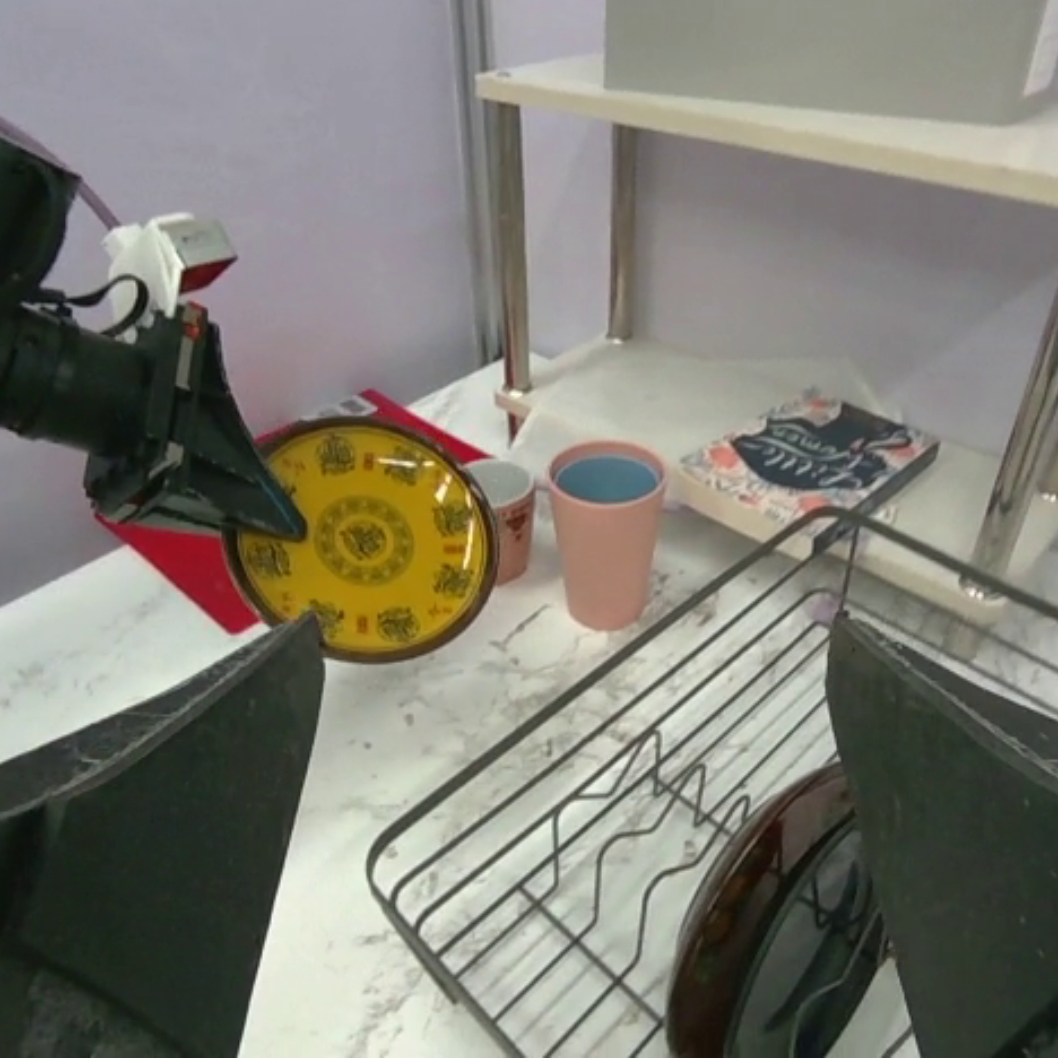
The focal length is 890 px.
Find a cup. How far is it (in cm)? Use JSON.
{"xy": [604, 482], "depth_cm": 67.6}
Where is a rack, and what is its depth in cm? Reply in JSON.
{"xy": [539, 878], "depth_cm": 51.7}
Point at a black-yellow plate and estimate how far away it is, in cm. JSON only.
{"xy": [394, 566], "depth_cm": 50.1}
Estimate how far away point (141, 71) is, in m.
0.701
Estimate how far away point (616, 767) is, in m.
0.580
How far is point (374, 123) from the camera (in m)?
0.877
